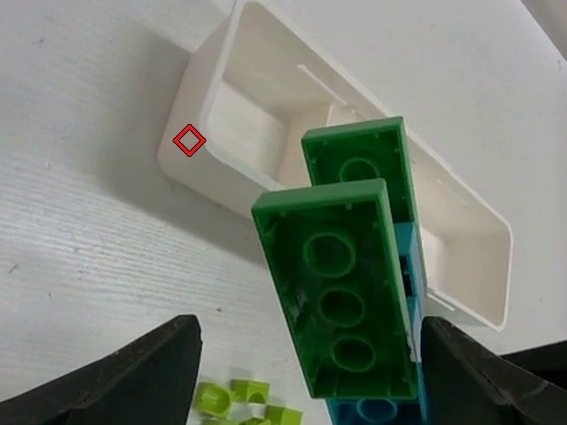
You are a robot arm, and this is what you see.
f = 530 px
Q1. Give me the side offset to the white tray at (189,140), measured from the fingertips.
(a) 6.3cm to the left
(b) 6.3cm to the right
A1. (a) 6.3cm to the left

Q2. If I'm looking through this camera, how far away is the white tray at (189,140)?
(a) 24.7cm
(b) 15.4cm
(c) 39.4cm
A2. (a) 24.7cm

